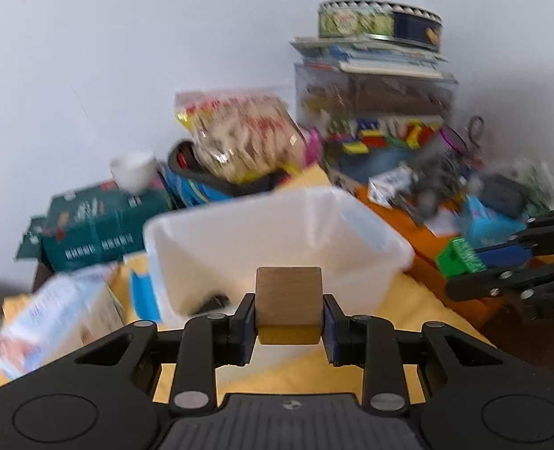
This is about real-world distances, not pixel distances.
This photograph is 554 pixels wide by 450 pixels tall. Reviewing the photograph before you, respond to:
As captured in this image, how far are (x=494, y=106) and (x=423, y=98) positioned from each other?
15.8 centimetres

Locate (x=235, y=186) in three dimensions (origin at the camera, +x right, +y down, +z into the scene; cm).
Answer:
(-7.7, -7.2, 61.1)

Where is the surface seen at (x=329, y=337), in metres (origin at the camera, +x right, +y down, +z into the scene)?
(0.018, 0.039, 0.110)

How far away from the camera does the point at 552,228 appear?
17.0 cm

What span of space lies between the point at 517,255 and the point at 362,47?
1.458ft

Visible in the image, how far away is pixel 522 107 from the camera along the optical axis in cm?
48.6

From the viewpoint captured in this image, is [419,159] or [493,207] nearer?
[493,207]

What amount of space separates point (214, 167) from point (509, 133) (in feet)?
1.93

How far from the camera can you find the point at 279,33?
690mm

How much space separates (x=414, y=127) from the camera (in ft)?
2.11

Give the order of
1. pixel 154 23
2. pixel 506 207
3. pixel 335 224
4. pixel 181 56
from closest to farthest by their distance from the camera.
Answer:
pixel 506 207 → pixel 335 224 → pixel 154 23 → pixel 181 56

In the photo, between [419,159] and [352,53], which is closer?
[352,53]

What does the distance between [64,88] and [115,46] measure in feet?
0.45

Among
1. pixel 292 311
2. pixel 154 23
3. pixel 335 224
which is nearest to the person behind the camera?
pixel 292 311

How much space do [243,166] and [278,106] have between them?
178mm

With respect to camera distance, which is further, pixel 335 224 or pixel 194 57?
pixel 194 57

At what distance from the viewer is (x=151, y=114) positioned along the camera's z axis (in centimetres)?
65.9

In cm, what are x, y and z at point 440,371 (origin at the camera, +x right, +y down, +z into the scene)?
(3.9, 3.6, 6.8)

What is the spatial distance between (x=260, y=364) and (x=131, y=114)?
0.57m

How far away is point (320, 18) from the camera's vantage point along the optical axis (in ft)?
1.84

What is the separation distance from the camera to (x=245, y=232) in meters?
0.44

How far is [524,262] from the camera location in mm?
185

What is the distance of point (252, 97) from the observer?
699 millimetres
